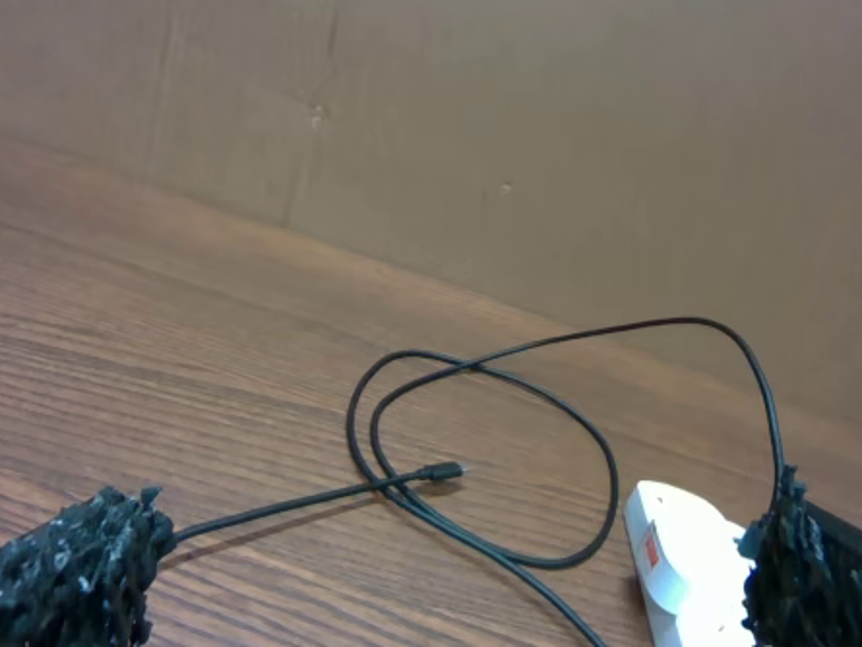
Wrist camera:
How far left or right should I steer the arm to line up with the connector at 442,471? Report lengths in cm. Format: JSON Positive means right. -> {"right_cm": -1.3}
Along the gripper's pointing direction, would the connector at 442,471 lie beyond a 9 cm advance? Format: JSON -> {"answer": true}
